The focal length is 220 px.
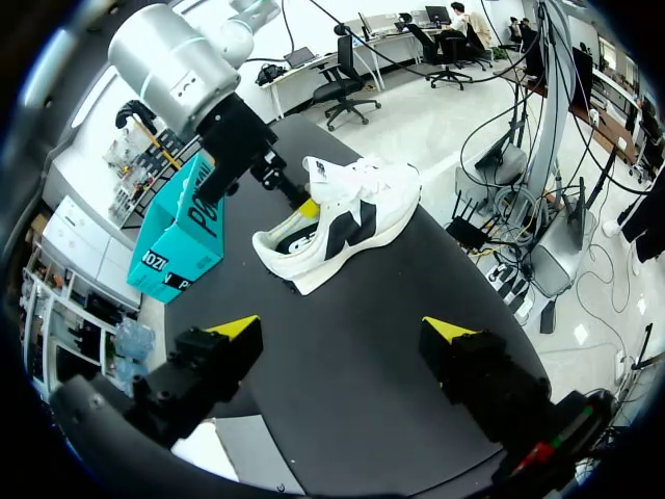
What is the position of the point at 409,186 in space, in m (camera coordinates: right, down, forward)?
(0.117, -0.094, 0.333)

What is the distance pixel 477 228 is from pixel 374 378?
37.71 inches

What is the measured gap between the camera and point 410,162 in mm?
1502

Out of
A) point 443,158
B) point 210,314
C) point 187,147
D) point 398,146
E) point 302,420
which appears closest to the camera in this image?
point 302,420

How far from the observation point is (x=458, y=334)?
3.02 inches

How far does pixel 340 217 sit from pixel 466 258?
0.640ft

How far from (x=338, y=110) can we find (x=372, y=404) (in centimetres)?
248.5

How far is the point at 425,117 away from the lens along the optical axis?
1.763 m

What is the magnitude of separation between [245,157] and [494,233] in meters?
1.074

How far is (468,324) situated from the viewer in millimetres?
238

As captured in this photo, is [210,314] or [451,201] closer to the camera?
[210,314]

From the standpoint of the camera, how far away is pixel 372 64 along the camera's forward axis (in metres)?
2.539

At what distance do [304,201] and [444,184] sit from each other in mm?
1308

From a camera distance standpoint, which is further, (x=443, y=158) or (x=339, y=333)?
(x=443, y=158)

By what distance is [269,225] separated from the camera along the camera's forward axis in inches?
18.82

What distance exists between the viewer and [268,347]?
0.324 m

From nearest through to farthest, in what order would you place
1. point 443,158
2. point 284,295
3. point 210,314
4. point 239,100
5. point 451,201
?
1. point 239,100
2. point 284,295
3. point 210,314
4. point 451,201
5. point 443,158

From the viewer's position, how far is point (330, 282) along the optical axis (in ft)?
1.145

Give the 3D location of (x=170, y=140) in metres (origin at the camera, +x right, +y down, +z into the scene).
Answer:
(-2.172, -1.352, 1.997)

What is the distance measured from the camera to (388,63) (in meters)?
2.694

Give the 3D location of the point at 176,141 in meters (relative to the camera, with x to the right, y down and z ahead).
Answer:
(-2.110, -1.342, 2.050)

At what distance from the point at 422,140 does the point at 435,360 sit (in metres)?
1.895

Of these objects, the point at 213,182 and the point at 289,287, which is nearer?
the point at 213,182
